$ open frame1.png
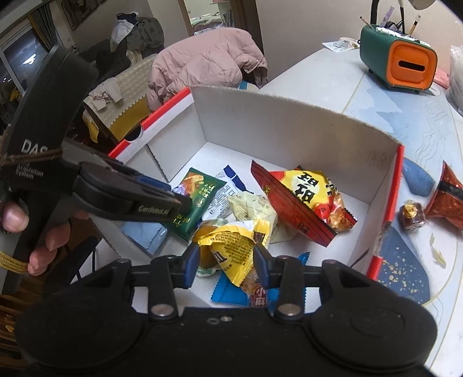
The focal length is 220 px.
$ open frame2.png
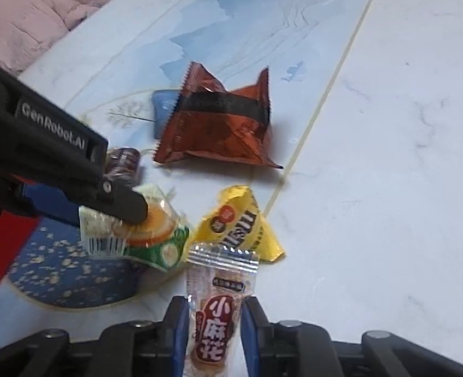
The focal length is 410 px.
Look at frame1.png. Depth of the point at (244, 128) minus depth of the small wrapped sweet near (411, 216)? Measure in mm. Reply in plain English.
The front-to-back separation from the small wrapped sweet near (411, 216) back to the point at (244, 128) is 92 mm.
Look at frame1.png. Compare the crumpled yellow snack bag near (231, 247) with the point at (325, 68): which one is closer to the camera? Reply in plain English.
Of the crumpled yellow snack bag near (231, 247) and the point at (325, 68), the camera is closer to the crumpled yellow snack bag near (231, 247).
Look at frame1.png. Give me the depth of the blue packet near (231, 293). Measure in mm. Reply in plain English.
The distance from the camera to the blue packet near (231, 293) is 206 mm.
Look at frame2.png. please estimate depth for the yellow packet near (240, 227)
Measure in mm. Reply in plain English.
The z-distance from the camera to the yellow packet near (240, 227) is 233 mm.
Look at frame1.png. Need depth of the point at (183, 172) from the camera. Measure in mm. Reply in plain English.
The point at (183, 172) is at a depth of 325 mm.
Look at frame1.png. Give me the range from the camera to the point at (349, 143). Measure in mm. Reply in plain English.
The point at (349, 143) has a depth from the camera of 195 mm.
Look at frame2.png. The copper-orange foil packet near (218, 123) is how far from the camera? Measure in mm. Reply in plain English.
The estimated depth of the copper-orange foil packet near (218, 123) from the camera is 280 mm.
